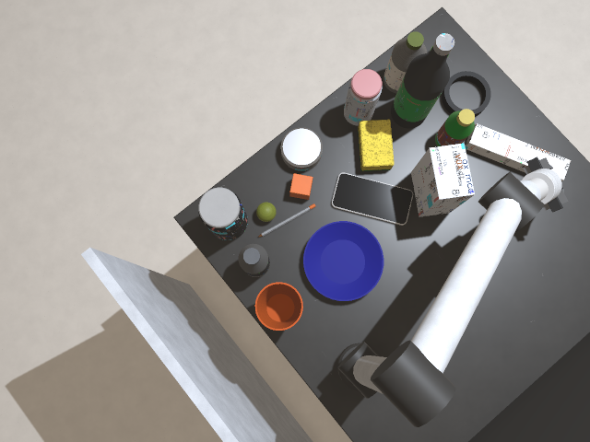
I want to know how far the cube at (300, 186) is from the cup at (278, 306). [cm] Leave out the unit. 24.1
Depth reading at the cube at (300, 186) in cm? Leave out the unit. 113.7
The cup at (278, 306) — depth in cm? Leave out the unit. 113.0
